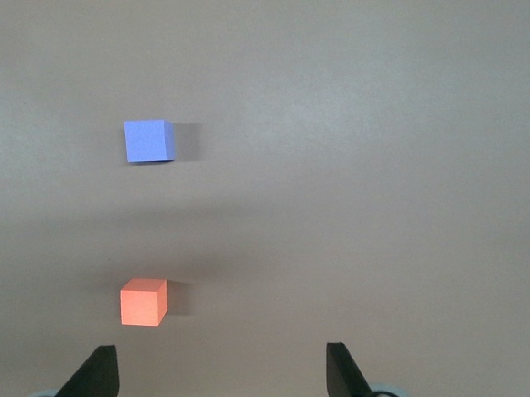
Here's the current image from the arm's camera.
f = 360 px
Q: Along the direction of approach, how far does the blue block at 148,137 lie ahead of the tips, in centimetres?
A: approx. 38.3 cm
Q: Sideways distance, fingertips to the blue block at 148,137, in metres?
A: left 0.130 m
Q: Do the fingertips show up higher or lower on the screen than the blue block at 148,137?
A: lower
